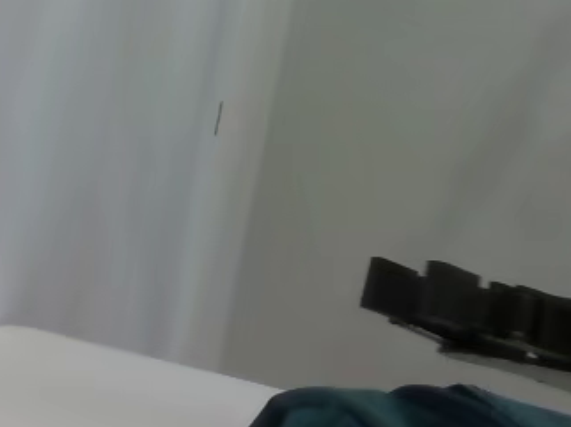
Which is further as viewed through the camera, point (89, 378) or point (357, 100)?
point (357, 100)

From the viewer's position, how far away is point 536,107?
1.67 m

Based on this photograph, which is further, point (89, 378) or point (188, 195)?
point (188, 195)

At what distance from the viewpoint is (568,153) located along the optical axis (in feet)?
5.52

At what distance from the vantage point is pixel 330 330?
179.4 centimetres

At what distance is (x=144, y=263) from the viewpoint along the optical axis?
1.18 meters

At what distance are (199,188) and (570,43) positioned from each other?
666 millimetres

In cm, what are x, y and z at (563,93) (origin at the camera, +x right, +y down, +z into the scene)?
(43.1, -18.7, 166.3)

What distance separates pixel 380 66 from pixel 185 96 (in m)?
0.60

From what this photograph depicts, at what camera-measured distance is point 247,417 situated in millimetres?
755

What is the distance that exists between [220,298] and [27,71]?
96.7cm

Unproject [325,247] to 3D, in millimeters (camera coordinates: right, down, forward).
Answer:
(65, 55, 1768)

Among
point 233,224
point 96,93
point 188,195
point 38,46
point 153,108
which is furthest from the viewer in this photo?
point 233,224

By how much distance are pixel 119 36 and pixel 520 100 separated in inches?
36.18

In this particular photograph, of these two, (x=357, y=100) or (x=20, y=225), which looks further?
(x=357, y=100)

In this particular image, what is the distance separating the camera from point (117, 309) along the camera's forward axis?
3.701 feet

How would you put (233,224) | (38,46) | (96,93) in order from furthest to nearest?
(233,224)
(96,93)
(38,46)

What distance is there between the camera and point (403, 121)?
1706 millimetres

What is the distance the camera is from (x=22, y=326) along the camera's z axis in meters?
0.83

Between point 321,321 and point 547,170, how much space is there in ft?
1.44

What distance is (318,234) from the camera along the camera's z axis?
1765 millimetres

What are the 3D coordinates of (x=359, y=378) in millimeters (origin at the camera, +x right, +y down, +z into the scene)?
(122, 272, 1802)

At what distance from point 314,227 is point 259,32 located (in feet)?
1.37
